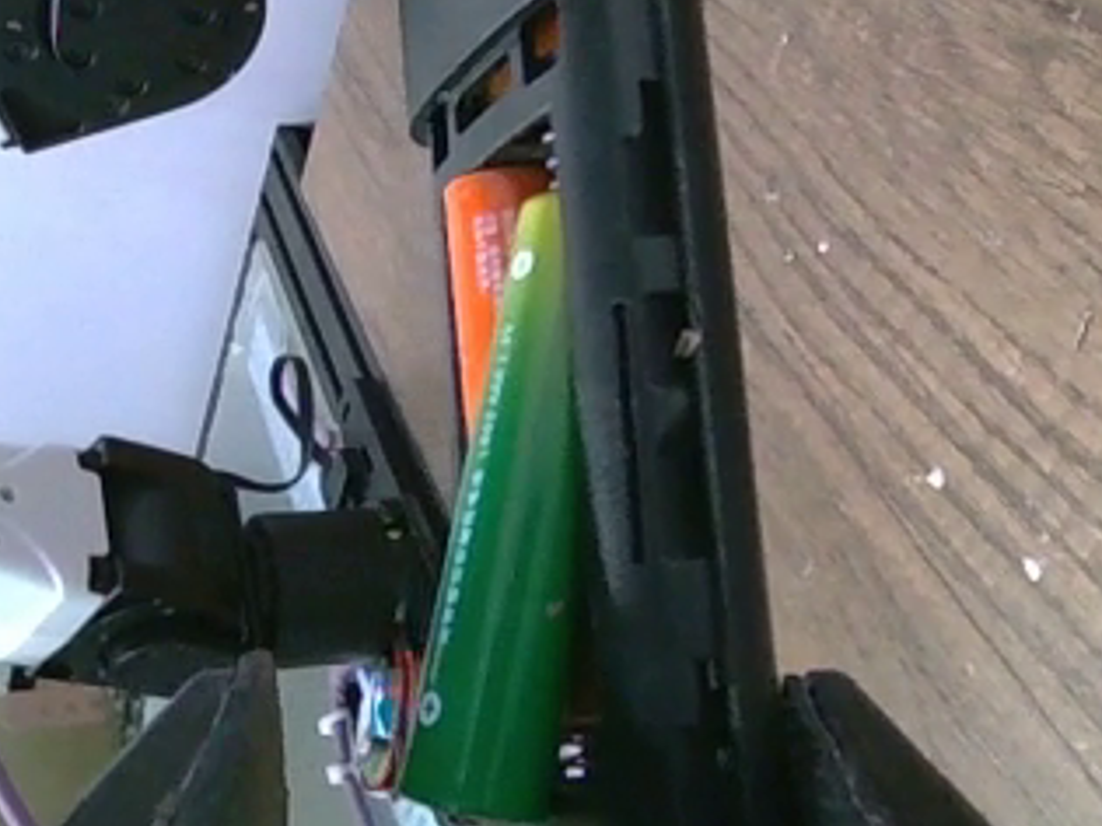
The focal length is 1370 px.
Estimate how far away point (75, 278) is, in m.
0.797
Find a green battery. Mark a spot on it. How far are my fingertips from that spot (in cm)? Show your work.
Where the fingertips would meet: pixel (575, 752), depth ≈ 9.5 cm
Green battery: pixel (495, 694), depth ≈ 8.9 cm
Ahead = object depth - fingertip depth = 8.9 - 9.5 = -0.6 cm
Right of the fingertips ≈ -0.5 cm
Down from the fingertips ≈ -0.6 cm
Total distance = sqrt(ahead^2 + right^2 + down^2) = sqrt((-0.6)^2 + (-0.5)^2 + (-0.6)^2) = 1.0 cm
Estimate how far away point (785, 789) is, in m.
0.085
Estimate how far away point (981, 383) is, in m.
0.303
